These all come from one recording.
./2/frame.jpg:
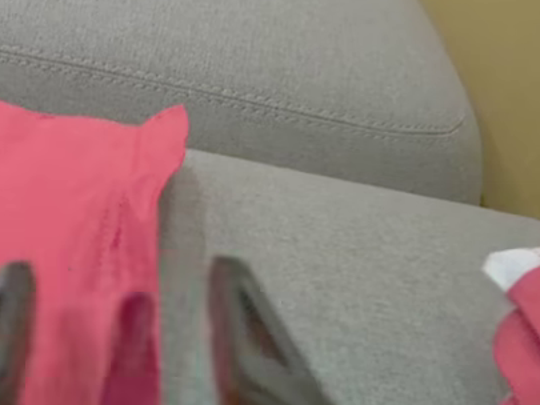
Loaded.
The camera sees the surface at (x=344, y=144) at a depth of 41.2 cm.
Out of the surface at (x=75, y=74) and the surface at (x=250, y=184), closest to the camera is the surface at (x=250, y=184).
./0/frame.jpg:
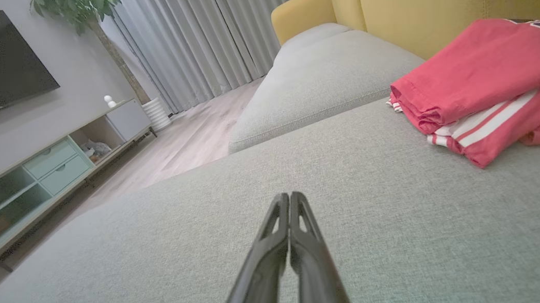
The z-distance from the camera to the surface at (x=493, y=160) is 18.8 cm.
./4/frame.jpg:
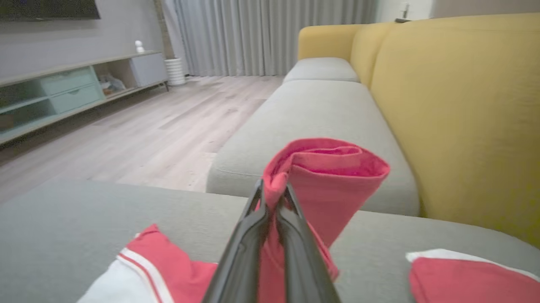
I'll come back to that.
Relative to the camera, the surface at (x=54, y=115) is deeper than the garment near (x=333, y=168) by 142.1 cm.
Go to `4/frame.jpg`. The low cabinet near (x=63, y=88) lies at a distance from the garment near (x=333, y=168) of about 232.4 cm.
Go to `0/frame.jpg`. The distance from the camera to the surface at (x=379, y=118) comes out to 33.1 cm.
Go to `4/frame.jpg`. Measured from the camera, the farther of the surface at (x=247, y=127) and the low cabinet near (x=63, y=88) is the low cabinet near (x=63, y=88).
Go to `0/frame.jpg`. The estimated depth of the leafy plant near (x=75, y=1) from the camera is 274.1 cm.
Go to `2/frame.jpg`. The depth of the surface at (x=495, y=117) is 54.1 cm.
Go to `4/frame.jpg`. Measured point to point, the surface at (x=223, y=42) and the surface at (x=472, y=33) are 353.9 cm apart.
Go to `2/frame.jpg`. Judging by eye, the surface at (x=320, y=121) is 40.7 cm from the camera.
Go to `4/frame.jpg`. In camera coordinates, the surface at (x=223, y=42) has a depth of 329.0 cm.
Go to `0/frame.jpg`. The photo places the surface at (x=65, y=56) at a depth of 272.4 cm.
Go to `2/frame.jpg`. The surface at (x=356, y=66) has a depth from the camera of 43.9 cm.
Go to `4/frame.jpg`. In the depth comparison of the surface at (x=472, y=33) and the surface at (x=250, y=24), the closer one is the surface at (x=472, y=33).
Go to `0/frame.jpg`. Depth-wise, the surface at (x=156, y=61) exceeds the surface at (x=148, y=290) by 357.4 cm.
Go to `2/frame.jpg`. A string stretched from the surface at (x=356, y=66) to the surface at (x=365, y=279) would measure 25.1 cm.
